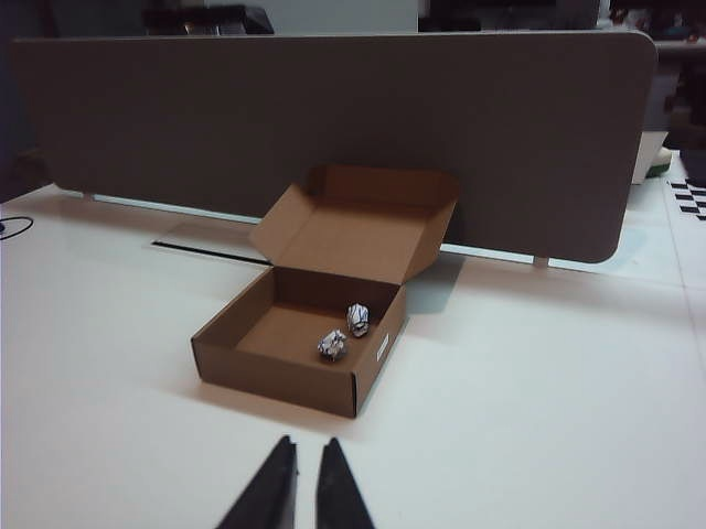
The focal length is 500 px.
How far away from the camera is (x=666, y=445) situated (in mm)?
494

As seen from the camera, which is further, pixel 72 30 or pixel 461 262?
pixel 72 30

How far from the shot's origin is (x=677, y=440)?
1.635ft

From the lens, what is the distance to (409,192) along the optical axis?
79.9cm

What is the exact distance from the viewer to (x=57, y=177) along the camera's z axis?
118.7 cm

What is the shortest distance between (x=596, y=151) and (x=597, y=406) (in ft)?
1.12

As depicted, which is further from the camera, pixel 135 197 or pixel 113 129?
pixel 135 197

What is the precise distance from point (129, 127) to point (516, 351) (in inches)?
33.37

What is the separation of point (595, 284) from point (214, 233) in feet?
2.23

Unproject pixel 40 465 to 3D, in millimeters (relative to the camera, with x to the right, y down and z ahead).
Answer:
(-322, 205, 507)

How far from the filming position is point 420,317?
70.0 centimetres

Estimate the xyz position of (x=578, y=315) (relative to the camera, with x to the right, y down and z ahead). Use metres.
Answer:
(0.299, 0.072, 0.687)

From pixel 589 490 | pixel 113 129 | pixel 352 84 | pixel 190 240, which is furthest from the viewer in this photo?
pixel 113 129

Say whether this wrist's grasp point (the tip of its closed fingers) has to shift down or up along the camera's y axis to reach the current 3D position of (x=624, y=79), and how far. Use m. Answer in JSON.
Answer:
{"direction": "up", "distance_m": 0.265}

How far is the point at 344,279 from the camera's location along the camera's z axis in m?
0.69

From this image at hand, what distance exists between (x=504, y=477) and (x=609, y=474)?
0.319ft

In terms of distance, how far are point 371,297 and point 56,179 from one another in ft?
3.02

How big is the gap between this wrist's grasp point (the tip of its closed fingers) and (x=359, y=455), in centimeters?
43.3

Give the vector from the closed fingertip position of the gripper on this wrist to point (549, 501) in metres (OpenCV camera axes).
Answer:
(0.178, 0.175, 0.351)

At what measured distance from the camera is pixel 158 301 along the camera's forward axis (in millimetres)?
769

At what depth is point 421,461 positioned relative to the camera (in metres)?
0.49

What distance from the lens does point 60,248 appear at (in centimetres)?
95.3

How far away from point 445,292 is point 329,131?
12.86 inches

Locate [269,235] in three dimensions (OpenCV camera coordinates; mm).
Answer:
(-135, -42, 753)

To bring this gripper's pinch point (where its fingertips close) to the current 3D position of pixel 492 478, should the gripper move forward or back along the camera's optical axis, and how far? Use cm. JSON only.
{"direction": "forward", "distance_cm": 37.4}

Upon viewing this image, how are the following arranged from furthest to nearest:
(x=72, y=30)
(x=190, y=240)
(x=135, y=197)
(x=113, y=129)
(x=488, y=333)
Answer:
(x=72, y=30) > (x=135, y=197) > (x=113, y=129) > (x=190, y=240) > (x=488, y=333)

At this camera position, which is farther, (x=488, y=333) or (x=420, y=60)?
(x=420, y=60)
